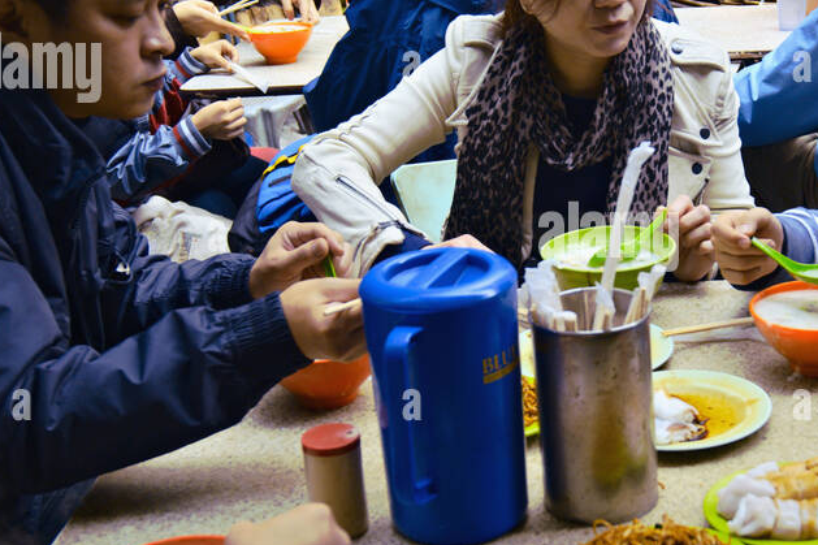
what's the gap in depth from the point at 129,86 to the point at 539,33
Measure in m. approximately 0.58 m
is the leopard print scarf seen at 546,129 closer than 1 m to the camera
Return a boolean. false
What's the as-the-crow-flies distance from the blue plastic thermos jug seen at 446,394 to the leopard print scarf seen at 546,129 (m)? approximately 1.03 m
Camera-to-blue plastic thermos jug seen at 446,394 range (m)? approximately 1.30 m
The point at 129,86 to the point at 159,412, how far (m)? approximately 0.43 m
